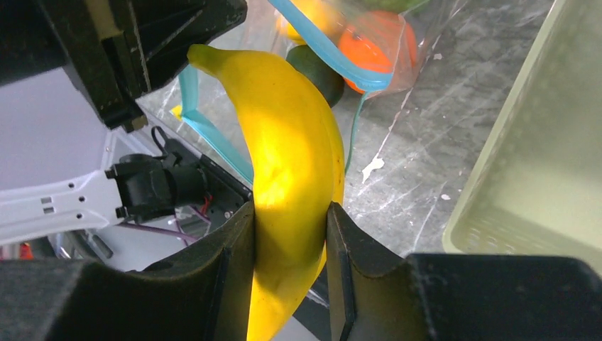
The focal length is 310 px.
<question>What's the spatial distance between the surface at (358, 47) and the yellow bananas @ (291, 163)?</question>
<answer>The distance is about 199 millimeters.</answer>
<question>For this photo, is the surface at (314, 188) or the dark avocado @ (317, 71) closer to the camera?</question>
<answer>The surface at (314, 188) is nearer the lens.</answer>
<question>Which is farther out, the surface at (172, 179) or the yellow bananas @ (291, 163)?</question>
<answer>The surface at (172, 179), by depth.</answer>
